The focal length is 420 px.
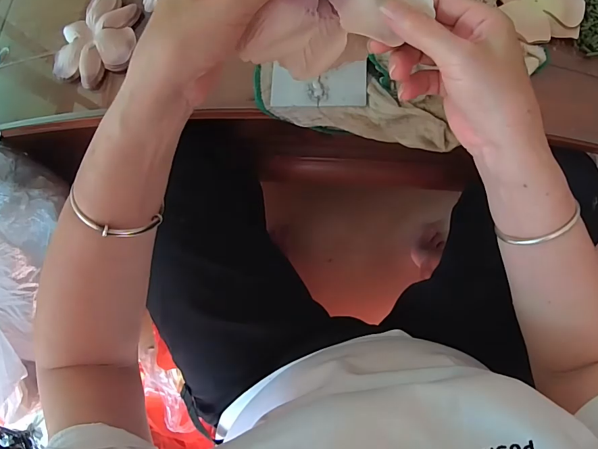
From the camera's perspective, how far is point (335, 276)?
81.4 centimetres

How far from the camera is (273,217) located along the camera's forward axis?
33.40 inches

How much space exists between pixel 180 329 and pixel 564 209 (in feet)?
1.19

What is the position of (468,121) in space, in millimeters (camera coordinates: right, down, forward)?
(95, -61, 220)

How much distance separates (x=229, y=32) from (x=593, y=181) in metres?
0.36

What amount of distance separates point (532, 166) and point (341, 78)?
18.2 cm

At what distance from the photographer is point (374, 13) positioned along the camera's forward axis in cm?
22.1

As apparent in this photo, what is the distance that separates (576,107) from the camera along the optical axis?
0.32 m

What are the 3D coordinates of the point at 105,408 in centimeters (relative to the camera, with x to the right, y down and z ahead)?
(-13.6, 11.8, 23.8)

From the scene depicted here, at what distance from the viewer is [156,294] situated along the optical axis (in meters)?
0.41

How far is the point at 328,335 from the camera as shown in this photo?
1.584 feet

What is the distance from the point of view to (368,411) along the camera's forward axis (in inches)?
8.40

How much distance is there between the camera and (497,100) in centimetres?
19.6

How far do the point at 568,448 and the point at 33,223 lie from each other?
0.46m

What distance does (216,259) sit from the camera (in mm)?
396

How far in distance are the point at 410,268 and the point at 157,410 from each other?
551 millimetres

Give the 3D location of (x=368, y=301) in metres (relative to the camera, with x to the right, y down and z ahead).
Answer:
(0.126, 0.141, 0.746)
